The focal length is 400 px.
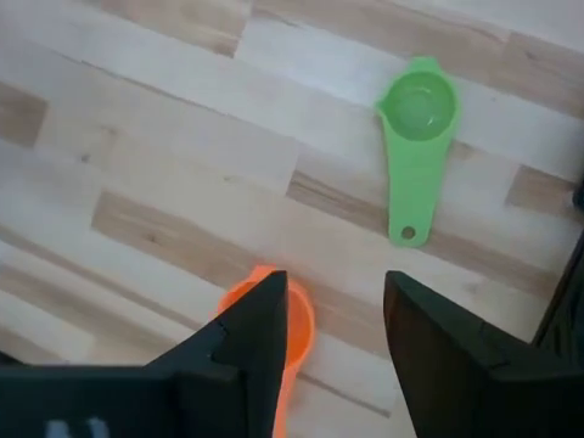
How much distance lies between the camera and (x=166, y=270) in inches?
13.29

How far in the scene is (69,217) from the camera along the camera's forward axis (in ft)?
1.145

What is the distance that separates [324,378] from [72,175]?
27.8cm

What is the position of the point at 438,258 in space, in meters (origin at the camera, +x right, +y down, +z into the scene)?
(0.114, 0.031, 0.302)

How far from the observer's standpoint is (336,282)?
1.036ft

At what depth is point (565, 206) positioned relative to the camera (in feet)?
0.939

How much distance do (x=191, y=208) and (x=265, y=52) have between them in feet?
0.460

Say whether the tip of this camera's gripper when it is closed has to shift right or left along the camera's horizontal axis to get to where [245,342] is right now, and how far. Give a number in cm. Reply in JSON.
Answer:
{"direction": "left", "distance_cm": 2.0}

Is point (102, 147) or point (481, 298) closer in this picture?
point (481, 298)

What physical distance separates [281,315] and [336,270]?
0.763 ft

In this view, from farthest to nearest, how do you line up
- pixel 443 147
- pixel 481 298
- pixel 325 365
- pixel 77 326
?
1. pixel 77 326
2. pixel 325 365
3. pixel 481 298
4. pixel 443 147

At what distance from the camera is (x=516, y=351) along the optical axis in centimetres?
6.3

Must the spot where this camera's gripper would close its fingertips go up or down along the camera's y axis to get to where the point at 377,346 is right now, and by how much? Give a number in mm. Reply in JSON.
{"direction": "down", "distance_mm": 83}

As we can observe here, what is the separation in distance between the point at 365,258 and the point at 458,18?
194 mm

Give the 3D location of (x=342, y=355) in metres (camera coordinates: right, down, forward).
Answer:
(0.041, 0.111, 0.318)

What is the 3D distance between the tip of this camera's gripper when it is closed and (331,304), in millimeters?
215

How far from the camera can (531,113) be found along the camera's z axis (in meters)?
0.287

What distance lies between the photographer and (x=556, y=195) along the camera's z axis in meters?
0.287

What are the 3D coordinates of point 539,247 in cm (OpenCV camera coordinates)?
(18.6, 2.2, 29.1)

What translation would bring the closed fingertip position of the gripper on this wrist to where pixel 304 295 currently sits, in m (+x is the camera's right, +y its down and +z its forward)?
(-0.003, 0.036, 0.180)

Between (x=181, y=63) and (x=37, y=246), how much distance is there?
20.8cm

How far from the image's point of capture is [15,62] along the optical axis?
350 millimetres

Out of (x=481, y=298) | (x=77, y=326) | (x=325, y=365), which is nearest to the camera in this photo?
(x=481, y=298)

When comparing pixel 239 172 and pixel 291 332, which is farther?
pixel 239 172

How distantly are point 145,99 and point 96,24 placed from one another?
0.254ft

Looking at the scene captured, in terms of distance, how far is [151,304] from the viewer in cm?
34.1

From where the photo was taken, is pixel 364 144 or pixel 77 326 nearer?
pixel 364 144
